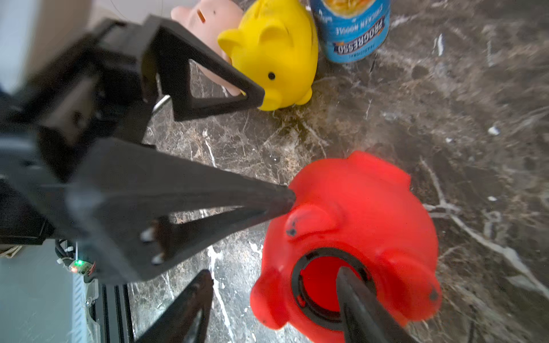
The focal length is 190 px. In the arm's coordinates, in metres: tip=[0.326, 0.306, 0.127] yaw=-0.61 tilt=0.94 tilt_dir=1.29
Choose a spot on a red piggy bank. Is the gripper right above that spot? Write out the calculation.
Red piggy bank: pixel (357, 222)
Where the gripper would land: (284, 277)
Gap right in the image: about 0.042 m
Gap up in the image: about 0.024 m
Image right, in the arm's axes = (cos(yaw), sin(yaw)) = (cos(-0.61), sin(-0.61)) = (0.820, -0.573)
Image up, in the arm's axes = (-sin(yaw), cos(yaw)) = (0.573, 0.820)
Move = gap right * image right + gap up * image up = 0.042 * (0.820, -0.573) + 0.024 * (0.573, 0.820) = (0.048, -0.004) m
Goal = tip + move = (0.326, 0.306) + (0.048, -0.004) = (0.374, 0.302) m
Distance to move = sqrt(0.048^2 + (-0.004)^2) = 0.048 m
Lined up (within 0.02 m)? 0.048 >= 0.02, so no
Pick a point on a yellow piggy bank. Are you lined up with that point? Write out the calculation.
Yellow piggy bank: pixel (271, 48)
Where the gripper would land: (284, 277)
Gap right in the image: about -0.012 m
Gap up in the image: about 0.184 m
Image right, in the arm's axes = (cos(yaw), sin(yaw)) = (cos(-0.61), sin(-0.61)) = (0.820, -0.573)
Image up, in the arm's axes = (-sin(yaw), cos(yaw)) = (0.573, 0.820)
Move = gap right * image right + gap up * image up = -0.012 * (0.820, -0.573) + 0.184 * (0.573, 0.820) = (0.096, 0.158) m
Goal = tip + move = (0.326, 0.306) + (0.096, 0.158) = (0.422, 0.464) m
Distance to move = sqrt(0.096^2 + 0.158^2) = 0.185 m
Lined up (within 0.02 m)? 0.185 >= 0.02, so no
